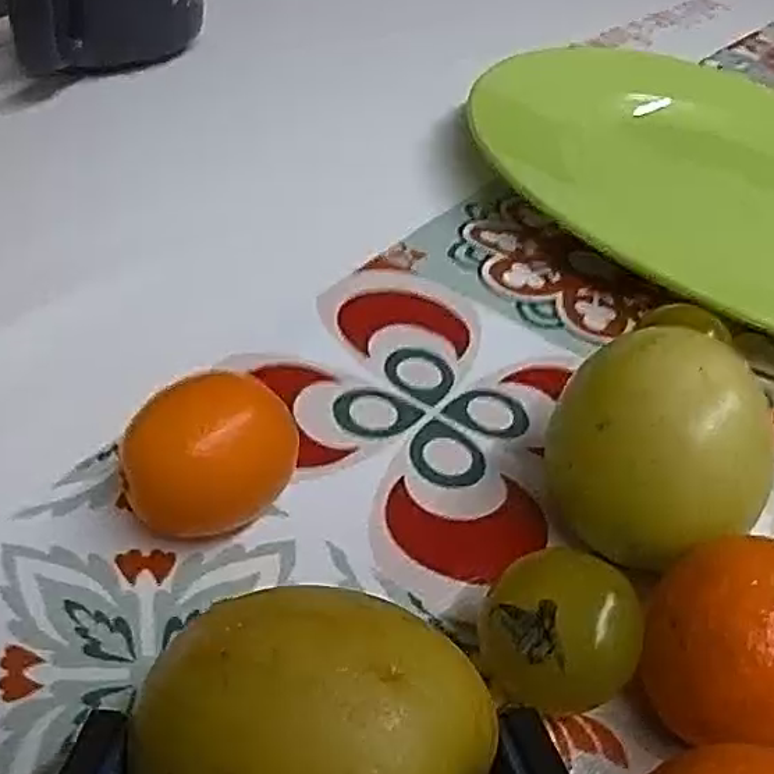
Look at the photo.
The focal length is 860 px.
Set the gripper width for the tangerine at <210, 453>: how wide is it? I'd say 1.4 inches.
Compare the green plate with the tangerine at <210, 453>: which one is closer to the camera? That's the tangerine.
